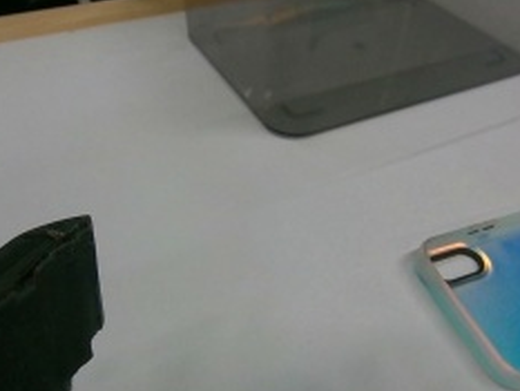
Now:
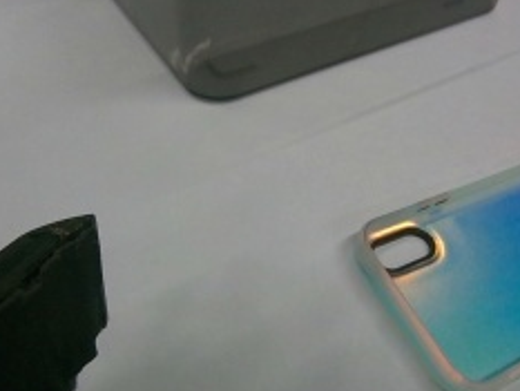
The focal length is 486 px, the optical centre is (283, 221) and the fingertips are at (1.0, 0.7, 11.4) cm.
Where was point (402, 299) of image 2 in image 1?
[459, 304]
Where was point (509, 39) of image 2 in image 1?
out of view
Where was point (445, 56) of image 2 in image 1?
[488, 108]
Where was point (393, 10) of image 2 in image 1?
[443, 66]
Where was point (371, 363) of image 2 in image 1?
[431, 355]
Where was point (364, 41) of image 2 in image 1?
[417, 92]
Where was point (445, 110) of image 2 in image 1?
[489, 152]
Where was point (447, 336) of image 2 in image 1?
[497, 336]
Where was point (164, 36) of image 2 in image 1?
[248, 80]
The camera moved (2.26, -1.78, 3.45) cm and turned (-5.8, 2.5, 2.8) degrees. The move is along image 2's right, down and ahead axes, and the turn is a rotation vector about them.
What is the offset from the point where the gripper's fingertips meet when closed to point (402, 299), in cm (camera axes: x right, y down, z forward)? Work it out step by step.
In image 1: (459, 304)
Lens distortion: small
Without the rotation = (459, 304) rotated by (5.8, -2.5, -2.8) degrees = (436, 245)
Shift in y = 245 - 299 = -54 px
Pixels from centre = 245 - 221 = 24 px
Depth = (focal length * move down - pixels from centre * move ahead) / shift = (486 * (-1.78) - 24 * 3.45) / (-54) = (-865.08 - 82.8) / (-54) = -947.88 / (-54) = 17.6 cm
Right of the camera = (x - centre x) * depth / focal length = (402 - 283) * 17.6 / 486 = 4.3 cm
Down from the camera = (y - centre y) * depth / focal length = (299 - 221) * 17.6 / 486 = 2.8 cm
Offset = (right, down, depth) - fingertips = (4.3, 2.8, 17.6) - (1.0, 0.7, 11.4) = (3.3, 2.1, 6.2) cm
Between the fingers? no
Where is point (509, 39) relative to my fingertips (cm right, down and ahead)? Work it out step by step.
In image 1: out of view, so can't triangulate
Depth by eye ~ 30.1 cm
Right of the camera ~ 14.1 cm
Down from the camera ~ -11.4 cm
Offset = (right, down, depth) - fingertips = (14.1, -11.4, 30.1) - (1.0, 0.7, 11.4) = (13.1, -12.1, 18.7) cm
Between the fingers? no
